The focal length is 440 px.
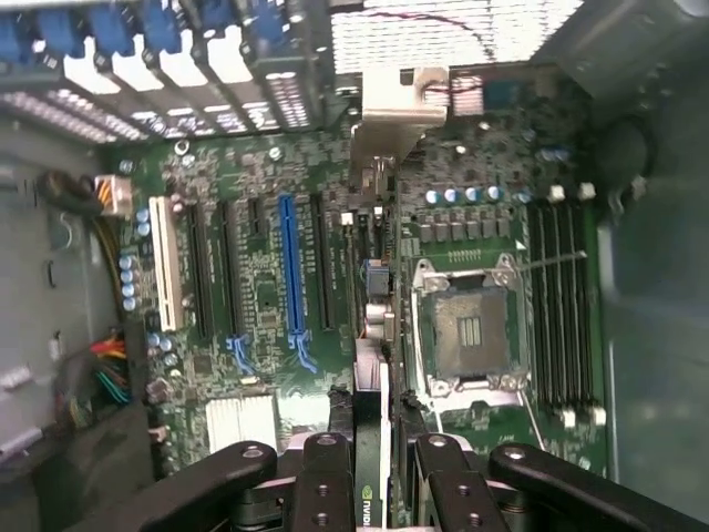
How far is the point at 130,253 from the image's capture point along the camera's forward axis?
29.0 centimetres

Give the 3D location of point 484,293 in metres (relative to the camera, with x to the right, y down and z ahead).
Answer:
(0.088, 0.015, 0.293)

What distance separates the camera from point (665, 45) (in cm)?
18.5

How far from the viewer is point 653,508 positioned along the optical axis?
0.08 m

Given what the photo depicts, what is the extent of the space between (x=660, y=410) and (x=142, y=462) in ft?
1.00

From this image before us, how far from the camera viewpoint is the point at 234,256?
0.953 feet

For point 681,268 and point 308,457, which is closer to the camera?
point 308,457

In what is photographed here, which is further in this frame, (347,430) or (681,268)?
(681,268)

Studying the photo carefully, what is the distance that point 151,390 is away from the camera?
0.29 meters

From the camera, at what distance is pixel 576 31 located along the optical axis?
21.1 centimetres

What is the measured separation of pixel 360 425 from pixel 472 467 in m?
0.04

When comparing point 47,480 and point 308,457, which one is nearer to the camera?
point 308,457

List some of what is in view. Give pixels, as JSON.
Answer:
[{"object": "gpu", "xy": [373, 367]}]

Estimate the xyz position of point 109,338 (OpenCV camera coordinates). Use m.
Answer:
(-0.149, 0.041, 0.264)

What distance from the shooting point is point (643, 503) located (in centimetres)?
8.1

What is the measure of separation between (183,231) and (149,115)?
0.08m

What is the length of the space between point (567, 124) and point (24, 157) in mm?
324

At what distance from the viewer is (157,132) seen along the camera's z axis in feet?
0.89
